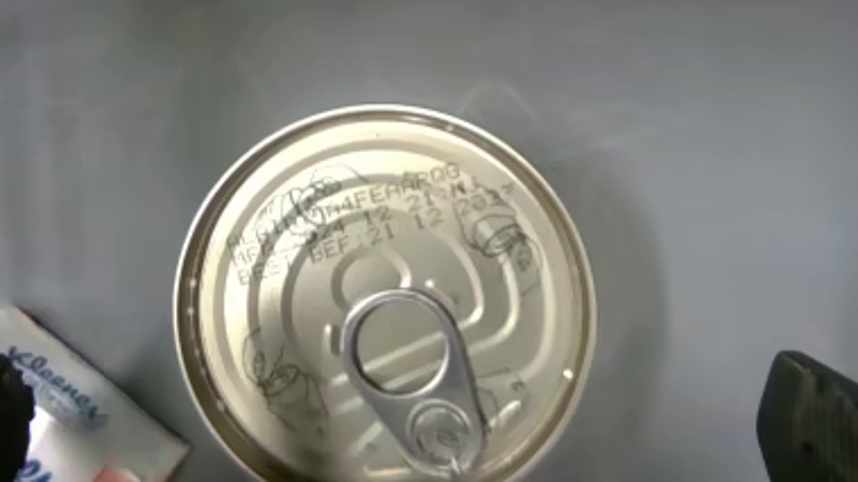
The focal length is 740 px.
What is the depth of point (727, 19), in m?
0.16
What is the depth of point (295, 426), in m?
0.14
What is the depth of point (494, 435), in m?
0.13
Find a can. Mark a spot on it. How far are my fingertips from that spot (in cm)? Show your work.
Where the fingertips would meet: at (387, 395), depth ≈ 9.5 cm
Can: at (385, 293), depth ≈ 13.4 cm
Forward = object depth - fingertip depth = 13.4 - 9.5 = 3.9 cm
Right of the fingertips ≈ -0.1 cm
Down from the fingertips ≈ -0.5 cm
Distance = √(forward² + right² + down²) = √(3.9² + (-0.1)² + (-0.5)²) = 3.9 cm
